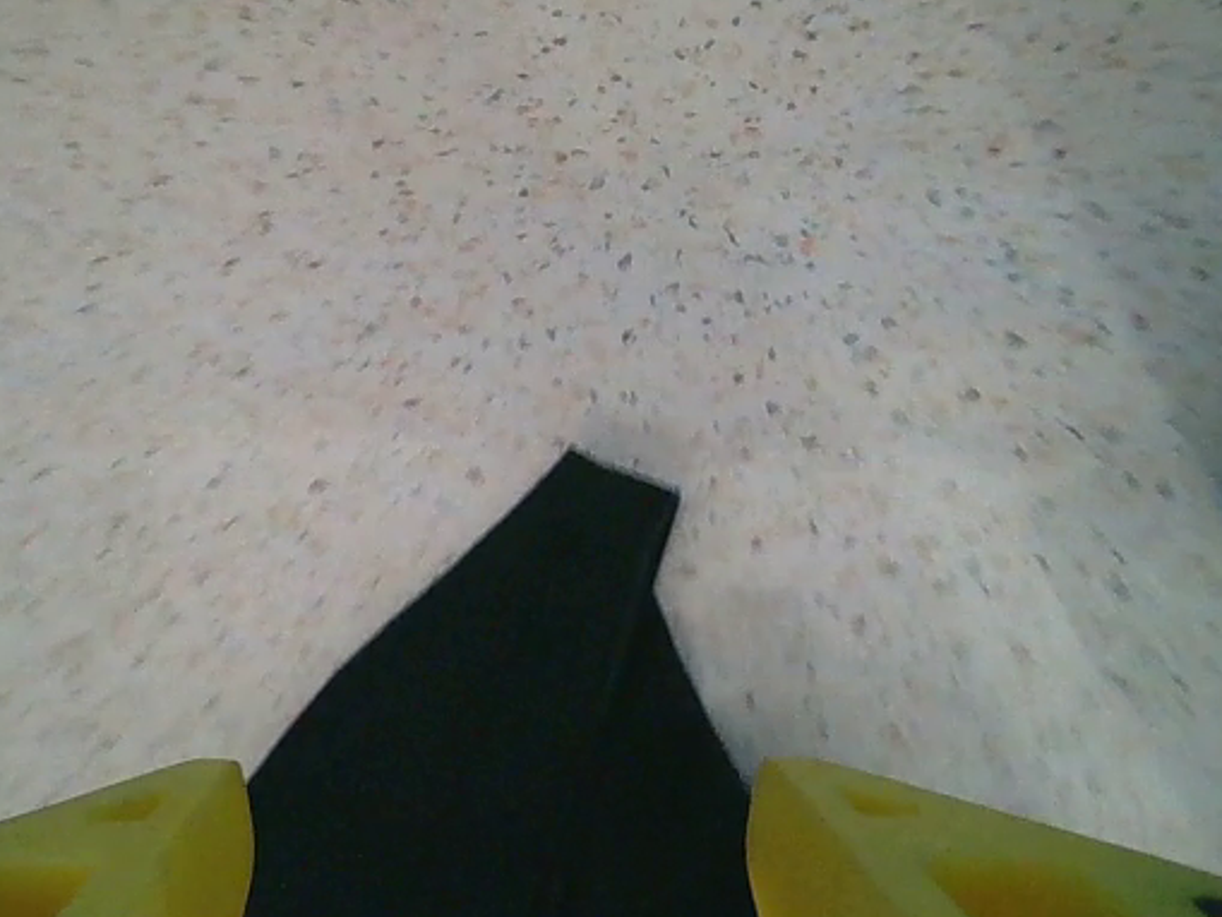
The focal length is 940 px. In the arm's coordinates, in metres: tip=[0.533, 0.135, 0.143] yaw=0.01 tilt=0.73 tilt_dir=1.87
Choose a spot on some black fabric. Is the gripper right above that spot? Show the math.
Black fabric: pixel (498, 814)
Where the gripper would land: (629, 741)
Offset right in the image: about -0.029 m
Offset up in the image: about -0.016 m
Image right, in the arm's axes = (cos(yaw), sin(yaw)) = (cos(0.01), sin(0.01)) = (1.000, 0.010)
Image up, in the arm's axes = (-sin(yaw), cos(yaw)) = (-0.010, 1.000)
Move = offset right * image right + offset up * image up = -0.029 * (1.000, 0.010) + (-0.016) * (-0.010, 1.000) = (-0.029, -0.016) m
Goal = tip + move = (0.533, 0.135) + (-0.029, -0.016) = (0.504, 0.119) m
Length of the move = sqrt((-0.029)^2 + (-0.016)^2) = 0.033 m
Lined up (within 0.02 m)? 0.033 >= 0.02, so no
